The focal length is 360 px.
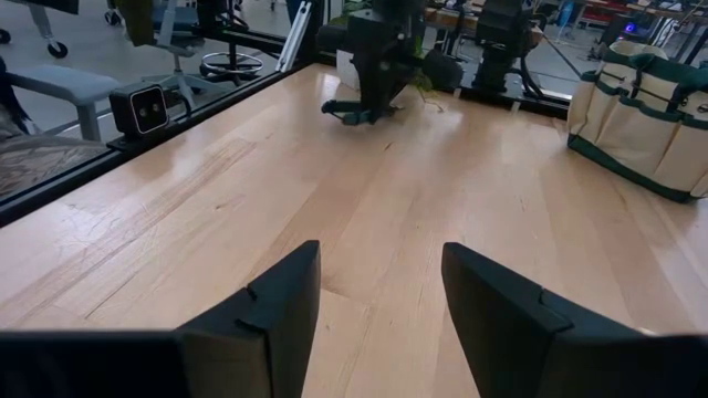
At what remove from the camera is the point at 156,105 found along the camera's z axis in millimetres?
381

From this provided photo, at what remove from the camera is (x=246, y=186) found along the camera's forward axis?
1.135 feet

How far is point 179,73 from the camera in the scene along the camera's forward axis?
8.082ft

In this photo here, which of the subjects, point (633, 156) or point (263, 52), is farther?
point (263, 52)

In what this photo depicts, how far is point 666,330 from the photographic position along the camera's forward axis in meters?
0.26

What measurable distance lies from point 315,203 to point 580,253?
0.25m

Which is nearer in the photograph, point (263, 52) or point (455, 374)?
point (455, 374)

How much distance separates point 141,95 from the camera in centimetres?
36.2

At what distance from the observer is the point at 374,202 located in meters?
0.35

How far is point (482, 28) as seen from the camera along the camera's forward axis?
0.61m

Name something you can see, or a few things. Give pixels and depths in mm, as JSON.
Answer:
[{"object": "shears", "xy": [350, 111], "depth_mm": 487}]

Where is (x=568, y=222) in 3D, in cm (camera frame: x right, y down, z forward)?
(22.0, 2.6, 36.4)

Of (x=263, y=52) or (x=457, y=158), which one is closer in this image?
(x=457, y=158)

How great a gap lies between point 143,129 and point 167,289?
21.0 centimetres

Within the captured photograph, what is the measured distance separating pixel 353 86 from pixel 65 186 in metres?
0.44

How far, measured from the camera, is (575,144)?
0.52 metres

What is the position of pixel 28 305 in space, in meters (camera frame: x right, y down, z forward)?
(-0.197, 0.066, 0.215)

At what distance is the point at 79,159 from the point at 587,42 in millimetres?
6117
